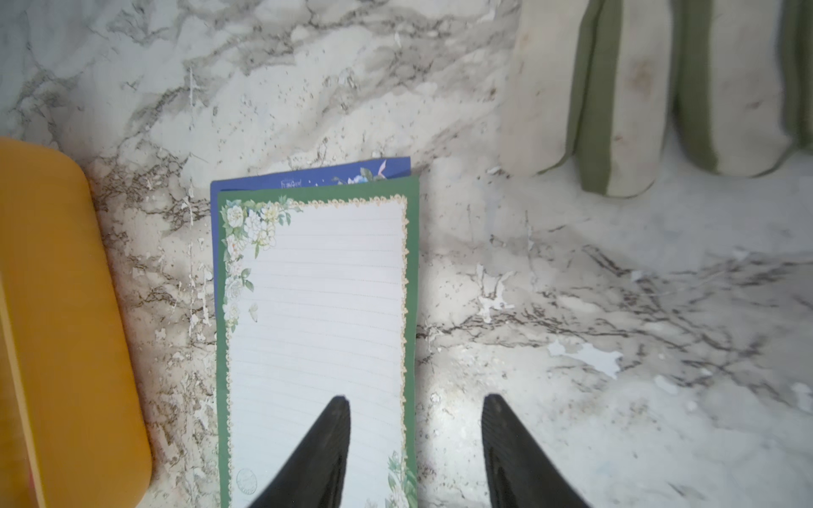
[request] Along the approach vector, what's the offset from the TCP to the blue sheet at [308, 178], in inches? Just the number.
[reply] 5.4
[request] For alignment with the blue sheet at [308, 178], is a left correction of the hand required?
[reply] Yes
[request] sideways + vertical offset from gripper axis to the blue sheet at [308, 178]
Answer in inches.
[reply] left 2.8, up 1.6
